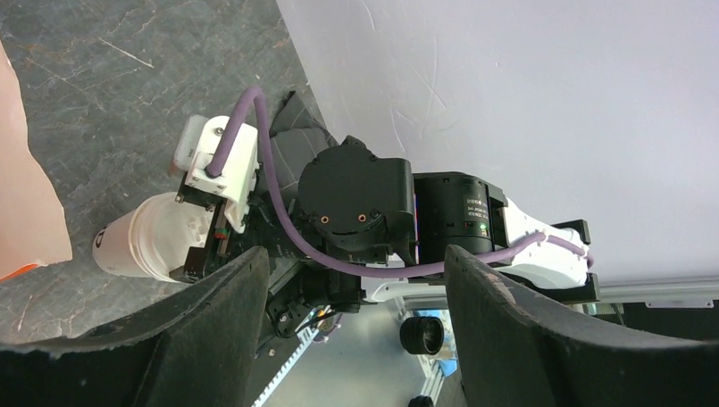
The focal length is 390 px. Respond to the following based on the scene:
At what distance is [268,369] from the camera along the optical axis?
0.595m

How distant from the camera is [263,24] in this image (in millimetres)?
735

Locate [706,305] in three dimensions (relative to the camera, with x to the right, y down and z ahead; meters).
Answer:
(0.694, 0.204, 0.764)

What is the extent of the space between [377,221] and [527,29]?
1.959 feet

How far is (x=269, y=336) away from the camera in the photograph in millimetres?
609

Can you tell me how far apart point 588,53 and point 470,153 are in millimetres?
261

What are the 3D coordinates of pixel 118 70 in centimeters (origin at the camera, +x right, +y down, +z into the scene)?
(-30.6, -16.9, 48.5)

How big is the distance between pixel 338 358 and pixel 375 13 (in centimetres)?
67.1

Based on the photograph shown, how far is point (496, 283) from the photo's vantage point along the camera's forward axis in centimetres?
10.1

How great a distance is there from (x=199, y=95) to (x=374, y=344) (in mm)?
614

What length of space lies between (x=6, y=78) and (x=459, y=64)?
2.221 ft

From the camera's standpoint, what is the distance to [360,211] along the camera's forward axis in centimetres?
22.1

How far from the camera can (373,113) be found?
83.4cm

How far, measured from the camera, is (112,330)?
0.240 ft

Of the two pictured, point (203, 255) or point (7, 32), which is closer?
point (203, 255)

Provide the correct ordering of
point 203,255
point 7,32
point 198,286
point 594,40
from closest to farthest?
point 198,286
point 203,255
point 7,32
point 594,40

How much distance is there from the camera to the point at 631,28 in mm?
593

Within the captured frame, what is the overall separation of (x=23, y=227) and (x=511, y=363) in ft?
0.691

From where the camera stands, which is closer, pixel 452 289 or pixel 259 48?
pixel 452 289

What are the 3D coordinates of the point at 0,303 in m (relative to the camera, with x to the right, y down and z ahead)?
(-0.334, 0.093, 0.357)

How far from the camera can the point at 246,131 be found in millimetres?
252

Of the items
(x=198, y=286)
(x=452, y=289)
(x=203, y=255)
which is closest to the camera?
(x=198, y=286)

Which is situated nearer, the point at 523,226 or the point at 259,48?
the point at 523,226
